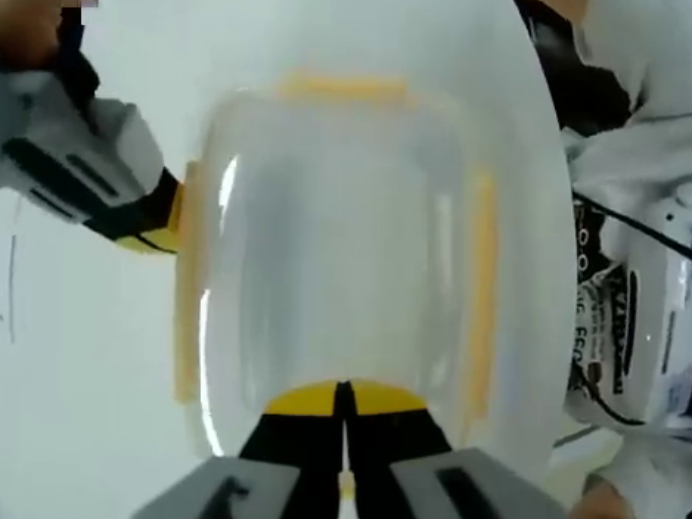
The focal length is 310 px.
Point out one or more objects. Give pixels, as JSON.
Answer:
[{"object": "white table", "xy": [50, 370]}]

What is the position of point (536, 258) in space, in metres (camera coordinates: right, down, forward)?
(0.152, 0.002, 0.216)

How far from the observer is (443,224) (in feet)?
0.70

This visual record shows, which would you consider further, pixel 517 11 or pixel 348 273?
pixel 517 11

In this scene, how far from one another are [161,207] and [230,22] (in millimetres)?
228

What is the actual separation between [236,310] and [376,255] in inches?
4.04

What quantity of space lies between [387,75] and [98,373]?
0.35m

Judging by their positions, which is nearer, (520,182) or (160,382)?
(160,382)

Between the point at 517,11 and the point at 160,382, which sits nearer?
the point at 160,382

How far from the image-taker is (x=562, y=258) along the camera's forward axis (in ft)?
0.71

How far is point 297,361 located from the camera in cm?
20.2

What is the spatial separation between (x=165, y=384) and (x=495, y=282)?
0.26 metres

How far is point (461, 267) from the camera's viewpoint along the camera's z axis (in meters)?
0.21

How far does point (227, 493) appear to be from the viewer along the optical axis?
4.7 cm

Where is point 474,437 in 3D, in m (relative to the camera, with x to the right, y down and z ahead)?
(0.102, 0.143, 0.203)

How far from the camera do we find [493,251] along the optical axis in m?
0.21

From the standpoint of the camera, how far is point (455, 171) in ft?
0.71

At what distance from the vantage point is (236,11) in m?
0.22
